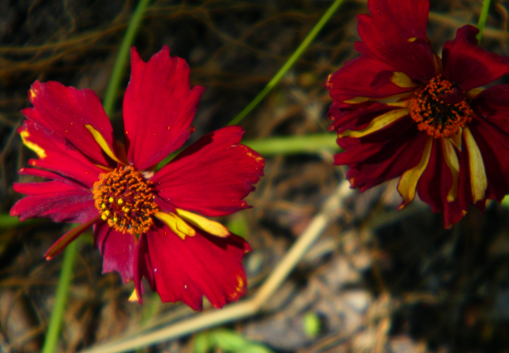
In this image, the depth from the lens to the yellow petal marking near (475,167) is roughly 0.076 meters.
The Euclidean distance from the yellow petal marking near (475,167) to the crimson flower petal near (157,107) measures 0.043 meters.
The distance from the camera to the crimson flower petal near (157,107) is 0.075 meters.
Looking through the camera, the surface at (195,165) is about 0.077 meters away.
